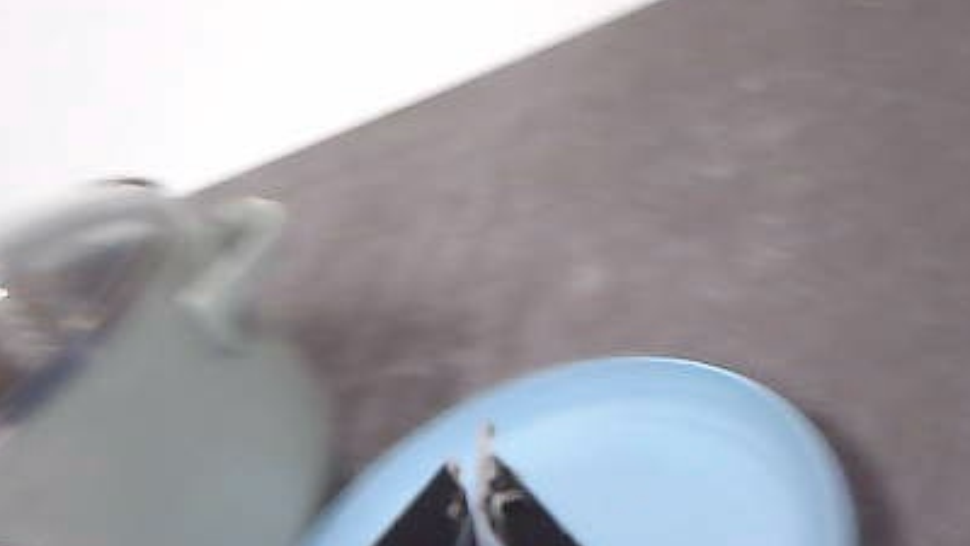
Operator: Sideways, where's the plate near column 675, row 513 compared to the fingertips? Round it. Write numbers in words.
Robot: right: seven centimetres
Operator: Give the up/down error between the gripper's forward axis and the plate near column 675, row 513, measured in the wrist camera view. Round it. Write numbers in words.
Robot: down: thirteen centimetres
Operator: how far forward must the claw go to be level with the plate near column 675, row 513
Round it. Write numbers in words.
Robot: nineteen centimetres
